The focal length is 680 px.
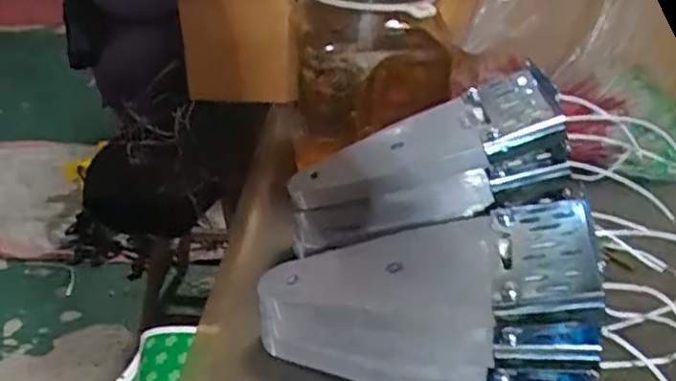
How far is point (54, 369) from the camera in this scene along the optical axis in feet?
4.649

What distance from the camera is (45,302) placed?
155.5cm

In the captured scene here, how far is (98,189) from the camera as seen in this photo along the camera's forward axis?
94.3 cm

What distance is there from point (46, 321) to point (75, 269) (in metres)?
0.187

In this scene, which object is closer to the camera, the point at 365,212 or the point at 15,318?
the point at 365,212

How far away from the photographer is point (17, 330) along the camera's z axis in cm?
144.4

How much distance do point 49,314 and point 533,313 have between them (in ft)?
4.724

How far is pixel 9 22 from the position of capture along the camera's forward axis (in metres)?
2.395

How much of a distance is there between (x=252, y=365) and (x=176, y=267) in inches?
53.61

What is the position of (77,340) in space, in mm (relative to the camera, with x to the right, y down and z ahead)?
(-550, 316, 1433)

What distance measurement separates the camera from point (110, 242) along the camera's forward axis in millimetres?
1763

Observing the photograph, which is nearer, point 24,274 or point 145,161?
point 145,161

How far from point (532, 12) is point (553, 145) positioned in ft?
0.417

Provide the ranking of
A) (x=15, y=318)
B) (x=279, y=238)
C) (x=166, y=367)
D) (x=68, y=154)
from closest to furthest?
(x=166, y=367)
(x=279, y=238)
(x=15, y=318)
(x=68, y=154)

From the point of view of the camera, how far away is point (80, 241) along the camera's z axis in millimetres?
1738

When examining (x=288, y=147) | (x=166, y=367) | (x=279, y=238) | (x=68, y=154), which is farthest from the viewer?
(x=68, y=154)

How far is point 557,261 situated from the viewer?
0.965 feet

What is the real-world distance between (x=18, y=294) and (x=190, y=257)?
38.9cm

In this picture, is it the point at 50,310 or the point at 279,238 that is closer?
the point at 279,238

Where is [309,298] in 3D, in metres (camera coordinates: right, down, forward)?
(-0.014, 0.053, 0.331)

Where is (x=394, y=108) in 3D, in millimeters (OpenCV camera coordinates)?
(43, -61, 510)

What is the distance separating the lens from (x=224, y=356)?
1.156ft

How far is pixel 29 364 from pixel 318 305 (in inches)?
51.10
